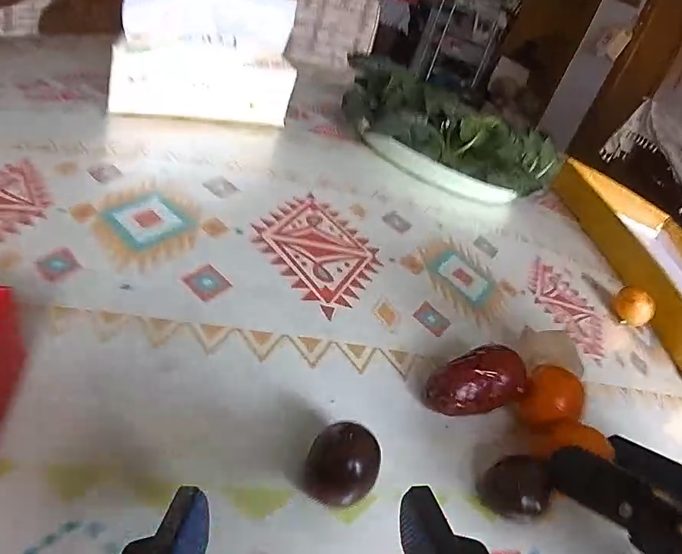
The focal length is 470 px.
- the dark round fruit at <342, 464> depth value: 13.5 cm
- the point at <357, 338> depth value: 21.2 cm
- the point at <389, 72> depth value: 41.3 cm
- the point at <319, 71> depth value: 57.7 cm
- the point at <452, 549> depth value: 8.1 cm
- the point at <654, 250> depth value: 54.1 cm
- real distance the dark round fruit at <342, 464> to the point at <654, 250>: 59.6 cm
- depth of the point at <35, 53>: 41.8 cm
